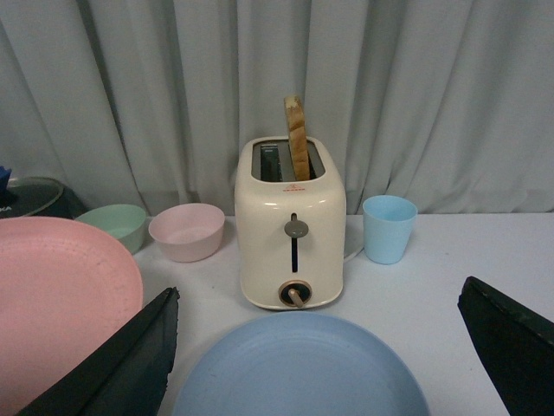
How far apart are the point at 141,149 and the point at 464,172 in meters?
0.510

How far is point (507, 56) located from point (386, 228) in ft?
0.903

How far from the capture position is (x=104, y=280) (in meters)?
0.356

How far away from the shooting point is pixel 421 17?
412mm

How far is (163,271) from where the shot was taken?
1.621 ft

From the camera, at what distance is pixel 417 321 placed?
16.00 inches

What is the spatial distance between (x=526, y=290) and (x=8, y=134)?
782 mm

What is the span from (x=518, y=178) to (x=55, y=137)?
0.725m

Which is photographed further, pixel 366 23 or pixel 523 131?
pixel 523 131

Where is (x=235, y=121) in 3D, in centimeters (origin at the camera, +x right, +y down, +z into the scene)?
(-6.2, -13.2, 50.4)

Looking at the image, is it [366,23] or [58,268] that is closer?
[58,268]

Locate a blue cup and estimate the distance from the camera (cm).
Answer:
(389, 227), 45.2 cm

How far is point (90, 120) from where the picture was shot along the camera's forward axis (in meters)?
0.496

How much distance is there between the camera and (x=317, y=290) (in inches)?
15.73

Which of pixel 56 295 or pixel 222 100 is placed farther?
pixel 222 100

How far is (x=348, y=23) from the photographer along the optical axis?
0.417 metres

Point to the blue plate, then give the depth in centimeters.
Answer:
(299,367), 35.1 centimeters

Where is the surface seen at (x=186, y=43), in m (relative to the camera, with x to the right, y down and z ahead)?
(-0.115, -0.214, 0.435)

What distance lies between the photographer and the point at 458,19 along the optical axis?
1.361 feet
